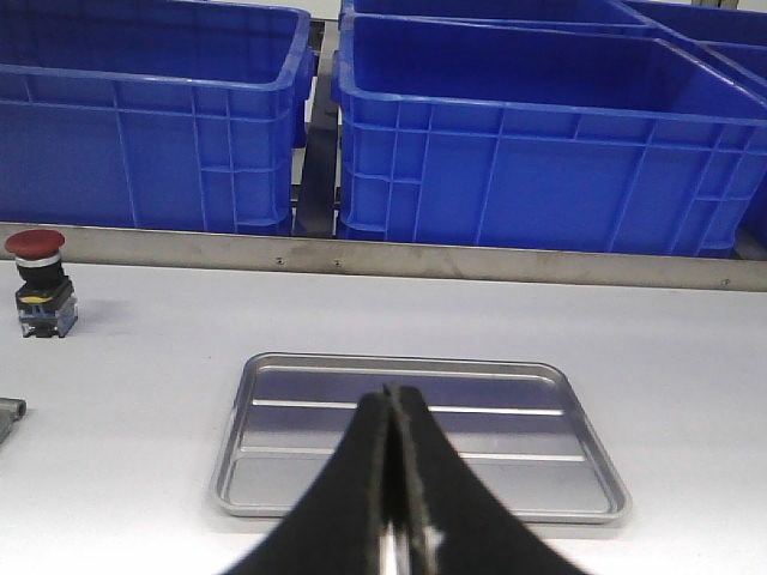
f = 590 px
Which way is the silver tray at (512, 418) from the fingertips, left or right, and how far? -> It's 9 centimeters to the right.
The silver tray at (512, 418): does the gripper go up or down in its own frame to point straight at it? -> You'd move down.
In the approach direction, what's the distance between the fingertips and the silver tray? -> Approx. 25 centimeters.
